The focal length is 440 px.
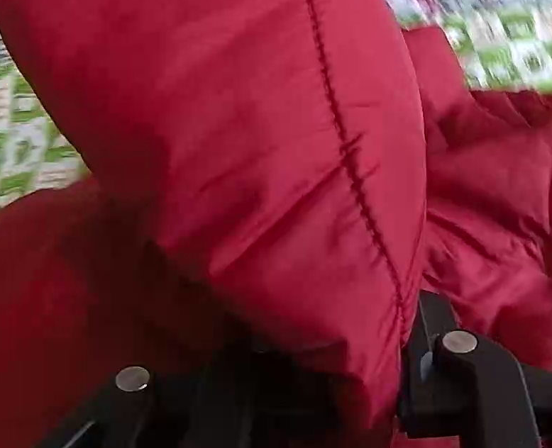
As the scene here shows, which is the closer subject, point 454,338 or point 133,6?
point 133,6

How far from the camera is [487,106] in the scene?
30.6 centimetres

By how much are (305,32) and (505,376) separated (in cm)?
6.8

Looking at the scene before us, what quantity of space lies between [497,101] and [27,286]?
33.4 cm

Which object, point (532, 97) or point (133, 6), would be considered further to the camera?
point (532, 97)

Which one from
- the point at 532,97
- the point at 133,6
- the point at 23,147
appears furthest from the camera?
the point at 23,147

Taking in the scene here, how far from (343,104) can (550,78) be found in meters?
0.39

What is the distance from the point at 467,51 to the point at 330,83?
37.2cm

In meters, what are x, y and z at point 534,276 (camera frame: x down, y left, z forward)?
(0.033, -0.134, 0.204)

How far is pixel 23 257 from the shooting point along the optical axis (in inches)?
5.57

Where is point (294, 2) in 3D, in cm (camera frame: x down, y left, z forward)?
(-3.4, -0.2, 6.2)

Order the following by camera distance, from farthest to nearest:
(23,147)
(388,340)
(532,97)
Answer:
(23,147) > (532,97) > (388,340)

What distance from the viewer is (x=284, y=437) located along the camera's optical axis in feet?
0.26

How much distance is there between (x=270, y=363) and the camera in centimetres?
8.4

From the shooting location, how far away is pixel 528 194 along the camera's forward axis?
22.0 centimetres

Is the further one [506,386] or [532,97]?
[532,97]

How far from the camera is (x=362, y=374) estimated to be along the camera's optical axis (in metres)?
0.07

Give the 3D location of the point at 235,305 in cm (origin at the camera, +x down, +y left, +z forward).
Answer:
(1.3, 0.6, 6.8)

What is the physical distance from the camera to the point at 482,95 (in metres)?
0.32

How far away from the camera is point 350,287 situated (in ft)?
0.23

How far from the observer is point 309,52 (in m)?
0.06
